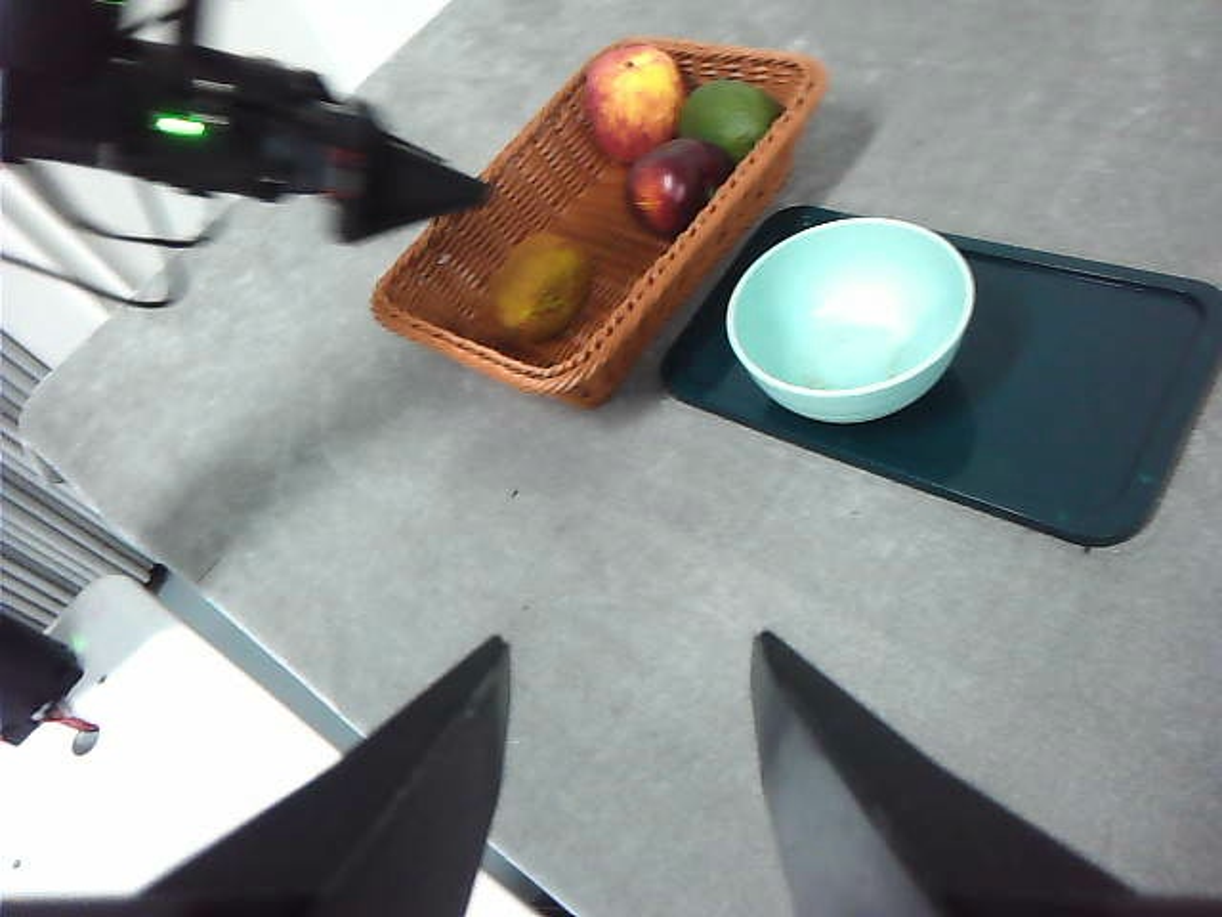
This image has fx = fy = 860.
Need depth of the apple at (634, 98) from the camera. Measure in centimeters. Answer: About 57.5 centimeters.
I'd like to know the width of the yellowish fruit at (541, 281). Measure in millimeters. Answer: About 72 millimeters.
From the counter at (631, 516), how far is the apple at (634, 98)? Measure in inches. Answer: About 11.4 inches.
